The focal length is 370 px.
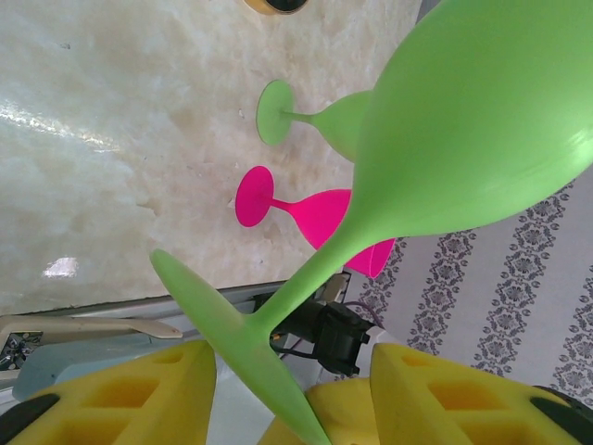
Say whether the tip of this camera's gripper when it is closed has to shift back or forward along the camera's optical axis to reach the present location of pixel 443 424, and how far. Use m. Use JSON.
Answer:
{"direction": "back", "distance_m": 0.038}

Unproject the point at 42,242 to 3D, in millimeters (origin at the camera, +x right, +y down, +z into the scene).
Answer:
(-165, 11, 240)

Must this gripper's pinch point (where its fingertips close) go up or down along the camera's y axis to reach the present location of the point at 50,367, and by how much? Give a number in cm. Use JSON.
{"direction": "down", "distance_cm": 4.8}

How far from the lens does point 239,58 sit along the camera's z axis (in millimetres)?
353

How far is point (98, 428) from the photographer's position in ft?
0.192

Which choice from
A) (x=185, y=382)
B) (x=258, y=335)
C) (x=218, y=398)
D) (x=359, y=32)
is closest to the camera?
(x=185, y=382)

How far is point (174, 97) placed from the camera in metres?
0.300

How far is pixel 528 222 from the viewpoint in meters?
0.721

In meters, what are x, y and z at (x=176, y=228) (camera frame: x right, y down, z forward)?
(-0.107, 0.003, 0.343)

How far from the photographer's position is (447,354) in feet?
2.535

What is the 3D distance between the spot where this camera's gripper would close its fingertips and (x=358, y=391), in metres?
0.037

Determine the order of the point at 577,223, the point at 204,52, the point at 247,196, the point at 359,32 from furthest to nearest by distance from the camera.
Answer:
the point at 577,223 → the point at 359,32 → the point at 247,196 → the point at 204,52

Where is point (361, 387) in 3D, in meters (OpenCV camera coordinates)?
(0.024, 0.054, 0.121)

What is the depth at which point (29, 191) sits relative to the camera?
0.225 m

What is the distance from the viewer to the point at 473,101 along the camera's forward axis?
0.326 feet

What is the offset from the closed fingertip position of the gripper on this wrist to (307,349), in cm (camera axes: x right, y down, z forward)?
(3.0, 18.9, 56.7)

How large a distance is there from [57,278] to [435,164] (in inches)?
10.35

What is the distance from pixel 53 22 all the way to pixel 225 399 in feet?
1.603

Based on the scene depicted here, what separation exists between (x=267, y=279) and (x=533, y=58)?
45.9cm

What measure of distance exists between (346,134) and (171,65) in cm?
16.9

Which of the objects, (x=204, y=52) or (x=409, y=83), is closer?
(x=409, y=83)

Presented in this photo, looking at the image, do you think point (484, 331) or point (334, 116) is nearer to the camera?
point (334, 116)

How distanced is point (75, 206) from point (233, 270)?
218mm

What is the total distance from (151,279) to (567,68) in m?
0.326

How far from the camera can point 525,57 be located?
9.3cm

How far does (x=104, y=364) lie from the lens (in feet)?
0.773

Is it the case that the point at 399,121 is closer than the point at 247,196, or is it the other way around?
the point at 399,121
